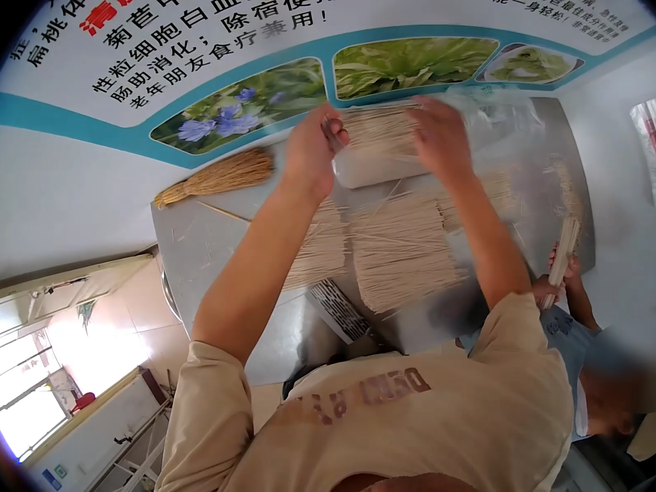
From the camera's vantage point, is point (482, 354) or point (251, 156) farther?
point (251, 156)

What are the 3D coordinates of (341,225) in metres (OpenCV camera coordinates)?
(0.034, -0.052, 0.653)

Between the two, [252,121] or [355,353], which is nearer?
[252,121]

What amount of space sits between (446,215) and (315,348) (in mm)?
564

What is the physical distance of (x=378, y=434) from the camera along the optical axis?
20.6cm

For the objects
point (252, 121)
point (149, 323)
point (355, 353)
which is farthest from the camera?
point (149, 323)

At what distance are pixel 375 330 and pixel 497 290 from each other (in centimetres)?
38.1

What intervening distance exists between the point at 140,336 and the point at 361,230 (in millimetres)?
2107

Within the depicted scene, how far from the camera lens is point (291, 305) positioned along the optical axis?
0.720 m

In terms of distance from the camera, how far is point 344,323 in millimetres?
672

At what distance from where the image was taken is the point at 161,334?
1.721 meters

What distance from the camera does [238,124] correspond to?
47.0 centimetres

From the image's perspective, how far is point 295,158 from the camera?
0.267 metres

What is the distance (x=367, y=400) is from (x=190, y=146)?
0.590m

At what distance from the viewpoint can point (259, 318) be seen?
1.004ft

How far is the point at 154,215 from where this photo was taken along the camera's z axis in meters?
0.707

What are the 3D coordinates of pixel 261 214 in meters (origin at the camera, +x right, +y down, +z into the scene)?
(-0.075, -0.035, 0.276)

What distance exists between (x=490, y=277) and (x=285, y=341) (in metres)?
0.610

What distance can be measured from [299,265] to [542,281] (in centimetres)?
68.6

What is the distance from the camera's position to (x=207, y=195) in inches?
26.63

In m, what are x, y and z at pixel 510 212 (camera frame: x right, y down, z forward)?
(0.560, -0.107, 0.627)

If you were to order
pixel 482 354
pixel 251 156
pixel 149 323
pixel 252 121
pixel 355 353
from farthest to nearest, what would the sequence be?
pixel 149 323 → pixel 355 353 → pixel 251 156 → pixel 252 121 → pixel 482 354

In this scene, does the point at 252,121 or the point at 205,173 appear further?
the point at 205,173
